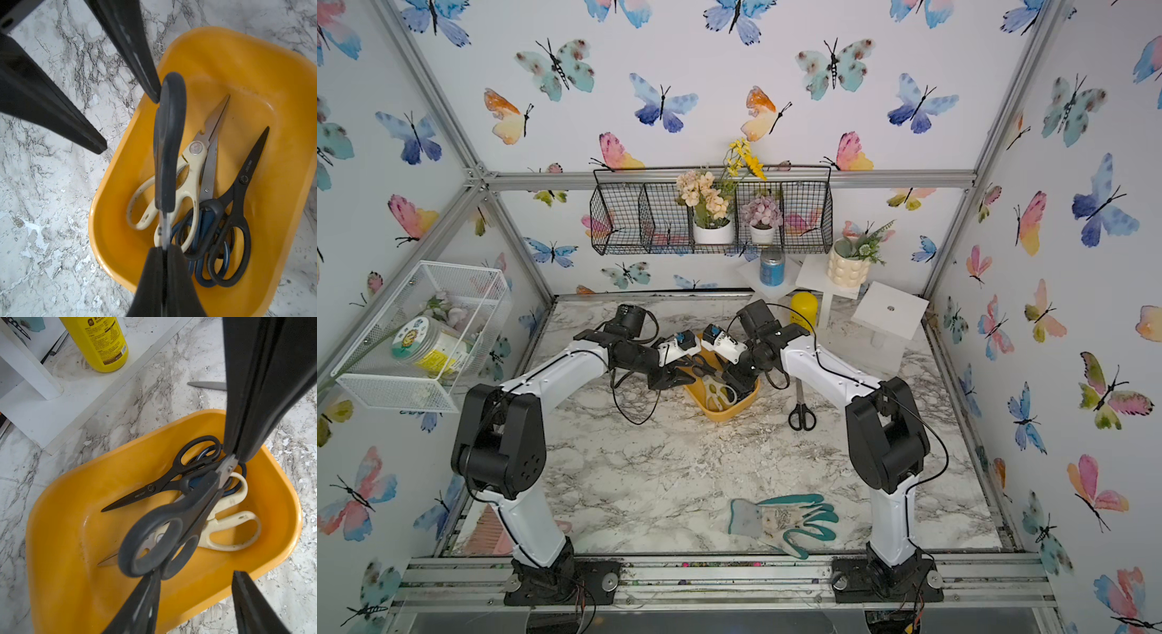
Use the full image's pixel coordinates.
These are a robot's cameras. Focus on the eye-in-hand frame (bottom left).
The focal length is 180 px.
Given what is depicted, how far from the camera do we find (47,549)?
7.81 inches

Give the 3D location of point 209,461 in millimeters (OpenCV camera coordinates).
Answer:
(62, -15, 203)

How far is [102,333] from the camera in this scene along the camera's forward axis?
0.282 meters

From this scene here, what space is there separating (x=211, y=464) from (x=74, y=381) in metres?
0.286

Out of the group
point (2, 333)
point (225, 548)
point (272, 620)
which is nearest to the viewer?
point (272, 620)

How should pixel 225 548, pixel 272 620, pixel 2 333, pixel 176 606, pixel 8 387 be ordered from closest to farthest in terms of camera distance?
pixel 272 620 < pixel 176 606 < pixel 225 548 < pixel 2 333 < pixel 8 387

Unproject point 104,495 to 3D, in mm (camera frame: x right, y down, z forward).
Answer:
(-66, 25, 252)

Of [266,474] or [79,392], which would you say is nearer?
[266,474]

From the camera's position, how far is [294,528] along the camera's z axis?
5.09 inches

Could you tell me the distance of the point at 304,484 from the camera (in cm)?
19.5

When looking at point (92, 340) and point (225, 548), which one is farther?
point (92, 340)

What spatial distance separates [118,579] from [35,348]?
455 mm

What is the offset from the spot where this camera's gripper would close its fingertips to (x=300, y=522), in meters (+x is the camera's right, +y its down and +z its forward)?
(0.099, -0.015, 0.036)

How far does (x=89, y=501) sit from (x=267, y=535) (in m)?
0.213

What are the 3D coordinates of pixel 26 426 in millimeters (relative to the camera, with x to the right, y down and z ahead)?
(-199, -72, 330)

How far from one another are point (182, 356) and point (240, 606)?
0.366 metres

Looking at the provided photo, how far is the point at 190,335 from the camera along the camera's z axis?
346 mm

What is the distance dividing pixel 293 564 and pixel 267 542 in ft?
0.170

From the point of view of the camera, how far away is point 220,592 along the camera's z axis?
5.26 inches

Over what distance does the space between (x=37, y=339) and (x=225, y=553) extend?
0.520 meters

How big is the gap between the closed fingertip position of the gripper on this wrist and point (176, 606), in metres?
0.092

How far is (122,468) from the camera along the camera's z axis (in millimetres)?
226

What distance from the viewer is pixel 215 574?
0.180m

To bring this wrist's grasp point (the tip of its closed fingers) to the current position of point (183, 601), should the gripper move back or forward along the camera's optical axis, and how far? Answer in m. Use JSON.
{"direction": "forward", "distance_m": 0.071}

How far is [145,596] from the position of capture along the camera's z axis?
0.077 m

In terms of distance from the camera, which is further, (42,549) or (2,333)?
(2,333)

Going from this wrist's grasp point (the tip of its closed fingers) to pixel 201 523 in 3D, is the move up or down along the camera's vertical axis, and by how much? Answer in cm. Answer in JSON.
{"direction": "up", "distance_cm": 2.6}
